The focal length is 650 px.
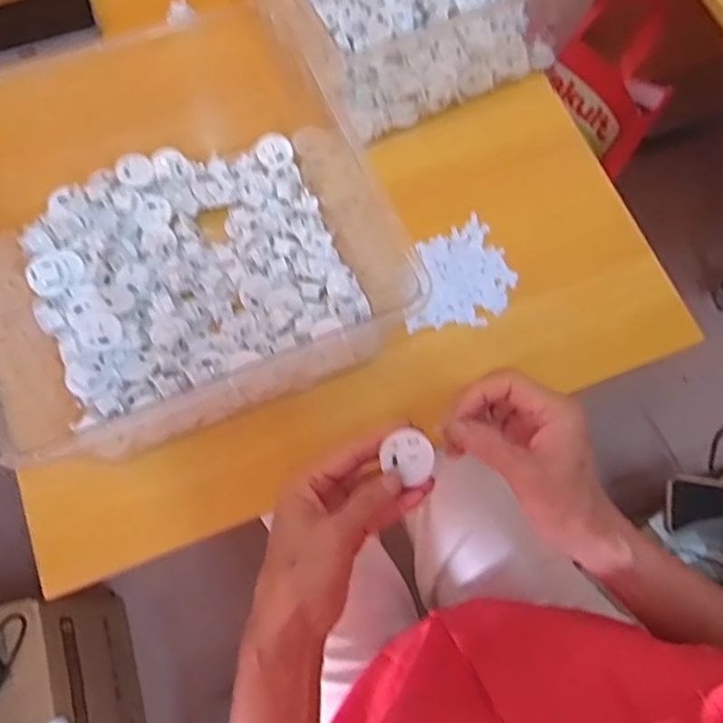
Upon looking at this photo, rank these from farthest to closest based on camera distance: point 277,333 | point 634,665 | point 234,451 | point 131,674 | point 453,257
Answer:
point 131,674 → point 234,451 → point 453,257 → point 277,333 → point 634,665

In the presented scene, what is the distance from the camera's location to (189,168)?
0.599 m

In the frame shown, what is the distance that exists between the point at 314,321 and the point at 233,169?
0.187 meters

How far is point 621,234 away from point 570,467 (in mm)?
354

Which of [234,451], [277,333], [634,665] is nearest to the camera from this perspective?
[634,665]

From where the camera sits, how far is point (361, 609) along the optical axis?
21.56 inches

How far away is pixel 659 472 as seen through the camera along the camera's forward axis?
42.82 inches

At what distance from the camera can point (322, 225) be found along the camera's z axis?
1.936 feet

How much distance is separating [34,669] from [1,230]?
1.459 feet

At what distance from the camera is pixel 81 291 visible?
0.546 meters

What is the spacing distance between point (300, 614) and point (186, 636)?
0.801 m

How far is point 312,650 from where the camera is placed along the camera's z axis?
36.1 cm

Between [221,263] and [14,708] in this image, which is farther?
[14,708]

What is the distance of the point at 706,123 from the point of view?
1.052 m

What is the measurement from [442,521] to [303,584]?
245 mm

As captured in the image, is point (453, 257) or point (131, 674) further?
point (131, 674)

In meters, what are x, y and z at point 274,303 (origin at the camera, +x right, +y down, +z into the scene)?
(-0.074, -0.049, 0.553)

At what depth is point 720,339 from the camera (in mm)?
1133

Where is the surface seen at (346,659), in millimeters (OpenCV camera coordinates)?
(-12, 245, 534)

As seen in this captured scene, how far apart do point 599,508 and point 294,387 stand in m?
0.253

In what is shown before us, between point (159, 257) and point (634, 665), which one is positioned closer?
point (634, 665)

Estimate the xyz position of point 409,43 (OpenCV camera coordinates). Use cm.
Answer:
(4.9, -32.0, 65.0)

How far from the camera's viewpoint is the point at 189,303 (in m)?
0.568
